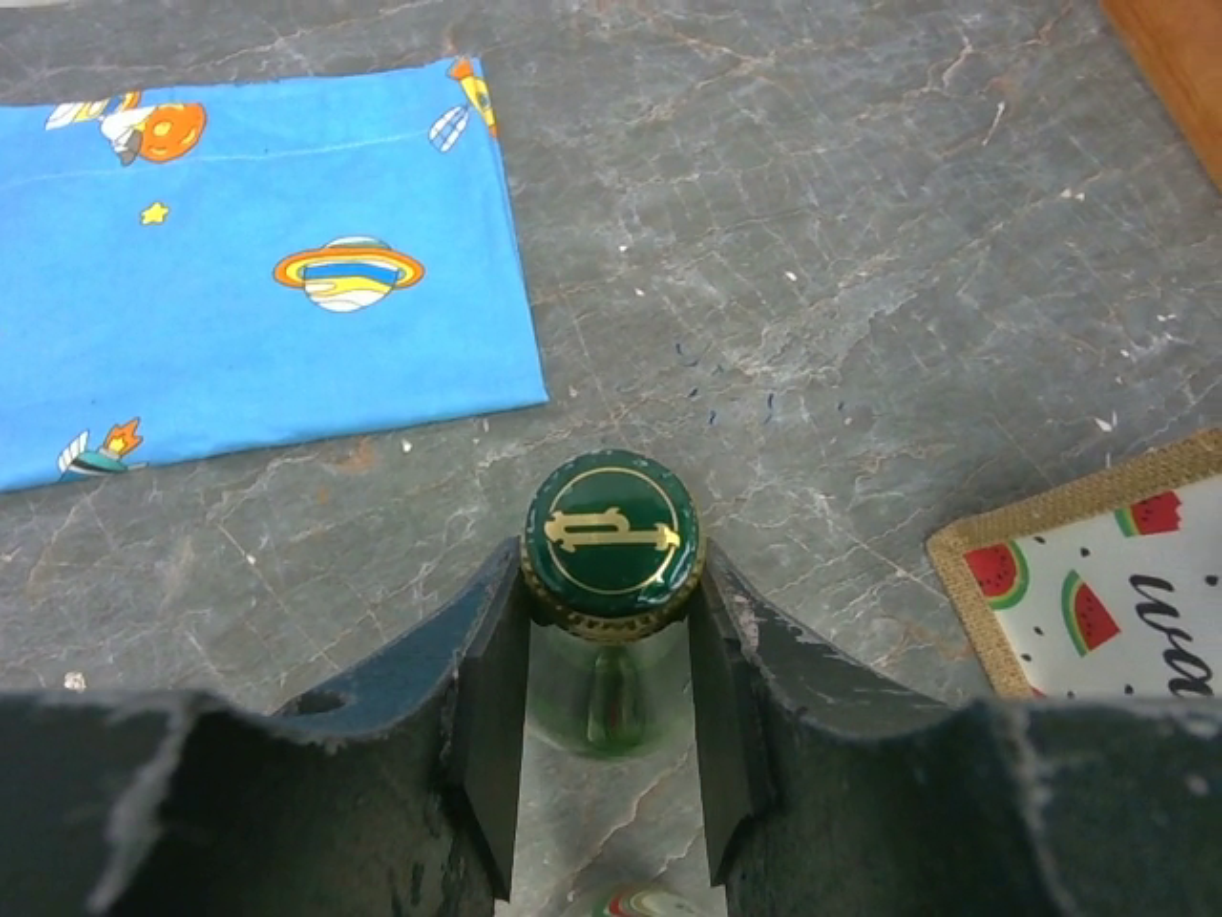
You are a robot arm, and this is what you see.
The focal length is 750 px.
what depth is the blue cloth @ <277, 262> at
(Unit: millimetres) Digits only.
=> 314
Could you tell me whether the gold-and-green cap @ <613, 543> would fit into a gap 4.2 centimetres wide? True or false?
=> True.
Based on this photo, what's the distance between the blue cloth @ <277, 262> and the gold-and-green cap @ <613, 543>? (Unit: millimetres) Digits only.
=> 272
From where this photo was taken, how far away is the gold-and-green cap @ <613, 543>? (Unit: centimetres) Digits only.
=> 10
